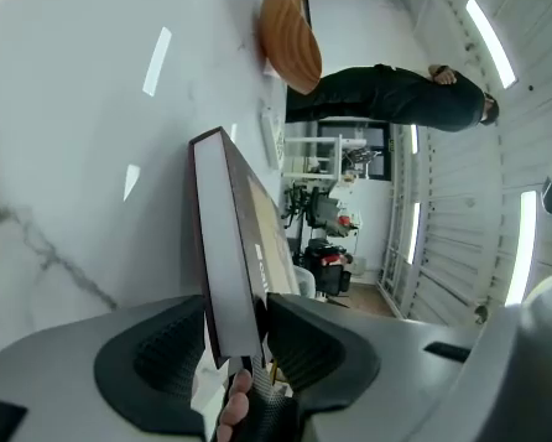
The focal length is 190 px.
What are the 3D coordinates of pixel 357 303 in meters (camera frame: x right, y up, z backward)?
(1.842, -1.859, -4.054)

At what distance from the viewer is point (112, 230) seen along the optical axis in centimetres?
7.9

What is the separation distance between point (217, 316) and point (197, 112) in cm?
15.3

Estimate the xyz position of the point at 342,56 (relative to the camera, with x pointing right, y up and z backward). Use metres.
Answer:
(1.448, 3.114, -2.835)

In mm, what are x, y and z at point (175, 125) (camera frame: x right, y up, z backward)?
(-71, 69, -111)

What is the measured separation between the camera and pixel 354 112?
0.98 m

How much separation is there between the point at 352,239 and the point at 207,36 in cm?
565.0

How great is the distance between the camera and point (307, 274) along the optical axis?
4.334 feet

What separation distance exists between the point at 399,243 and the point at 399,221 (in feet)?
1.92

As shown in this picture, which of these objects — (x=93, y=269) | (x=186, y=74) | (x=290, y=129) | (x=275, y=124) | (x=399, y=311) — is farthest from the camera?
(x=399, y=311)

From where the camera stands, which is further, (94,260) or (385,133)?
(385,133)

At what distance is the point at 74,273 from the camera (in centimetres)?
5.9

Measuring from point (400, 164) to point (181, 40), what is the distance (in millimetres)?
5852

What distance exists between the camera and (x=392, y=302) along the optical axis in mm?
3953

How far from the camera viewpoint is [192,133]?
0.13 m

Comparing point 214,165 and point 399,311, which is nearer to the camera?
point 214,165

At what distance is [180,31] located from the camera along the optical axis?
0.09 m

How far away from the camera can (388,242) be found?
16.590 ft

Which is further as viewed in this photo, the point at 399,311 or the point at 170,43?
the point at 399,311

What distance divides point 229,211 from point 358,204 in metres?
5.65

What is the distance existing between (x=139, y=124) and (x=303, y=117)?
118.2cm

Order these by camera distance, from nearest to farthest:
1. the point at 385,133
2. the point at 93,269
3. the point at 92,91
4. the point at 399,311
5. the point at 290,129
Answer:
the point at 92,91 < the point at 93,269 < the point at 290,129 < the point at 399,311 < the point at 385,133

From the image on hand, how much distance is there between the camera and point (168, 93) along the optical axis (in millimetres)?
97
